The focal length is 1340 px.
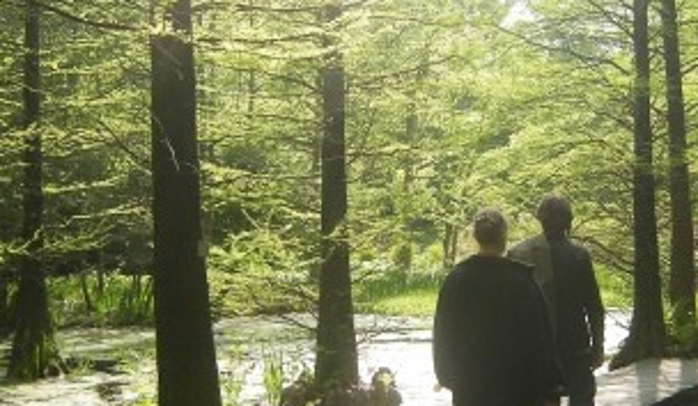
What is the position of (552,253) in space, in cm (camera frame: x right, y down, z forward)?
(123, 31, 806)

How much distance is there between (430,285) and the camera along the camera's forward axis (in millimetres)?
34858

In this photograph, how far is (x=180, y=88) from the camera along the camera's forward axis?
8342mm

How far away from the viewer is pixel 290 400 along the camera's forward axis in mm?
14949

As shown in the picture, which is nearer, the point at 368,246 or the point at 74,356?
the point at 368,246

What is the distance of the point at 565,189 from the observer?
18989mm

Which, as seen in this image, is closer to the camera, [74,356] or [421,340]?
[74,356]

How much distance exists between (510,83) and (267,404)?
5399 millimetres

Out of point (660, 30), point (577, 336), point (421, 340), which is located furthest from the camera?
point (421, 340)

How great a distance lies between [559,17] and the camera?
17.9m

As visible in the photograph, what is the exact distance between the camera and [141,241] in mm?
28631

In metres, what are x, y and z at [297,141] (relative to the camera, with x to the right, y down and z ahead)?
(-0.56, -0.68, 14.91)

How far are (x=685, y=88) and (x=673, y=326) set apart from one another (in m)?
3.36

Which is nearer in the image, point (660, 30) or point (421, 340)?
point (660, 30)

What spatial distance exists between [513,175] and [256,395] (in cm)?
457

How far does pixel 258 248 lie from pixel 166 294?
4.12m

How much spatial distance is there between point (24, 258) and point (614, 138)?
814 cm

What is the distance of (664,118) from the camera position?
1855 centimetres

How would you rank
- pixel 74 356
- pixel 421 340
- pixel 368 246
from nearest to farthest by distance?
pixel 368 246, pixel 74 356, pixel 421 340

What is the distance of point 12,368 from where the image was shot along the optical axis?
60.4 feet

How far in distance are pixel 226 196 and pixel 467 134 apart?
234 inches

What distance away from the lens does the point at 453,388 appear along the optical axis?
655 centimetres

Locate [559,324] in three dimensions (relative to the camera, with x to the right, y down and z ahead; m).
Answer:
(1.27, 0.74, 8.02)
